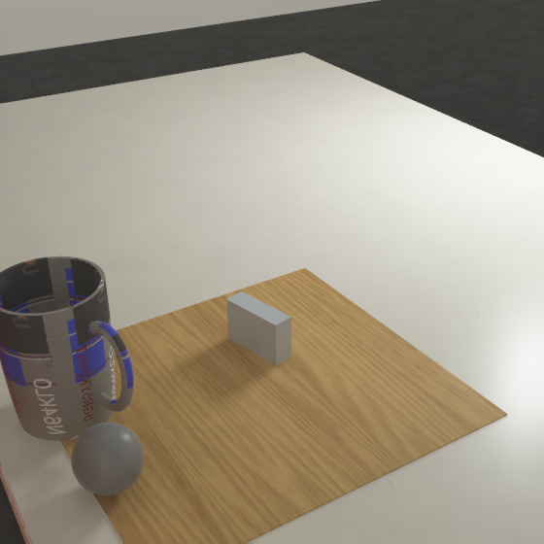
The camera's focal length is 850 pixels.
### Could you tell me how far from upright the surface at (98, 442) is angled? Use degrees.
Approx. 67 degrees

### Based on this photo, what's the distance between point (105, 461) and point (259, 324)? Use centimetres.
Approx. 23.0 cm

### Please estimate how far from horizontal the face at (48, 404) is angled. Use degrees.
Approx. 86 degrees

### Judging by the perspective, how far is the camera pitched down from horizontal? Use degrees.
Approx. 29 degrees

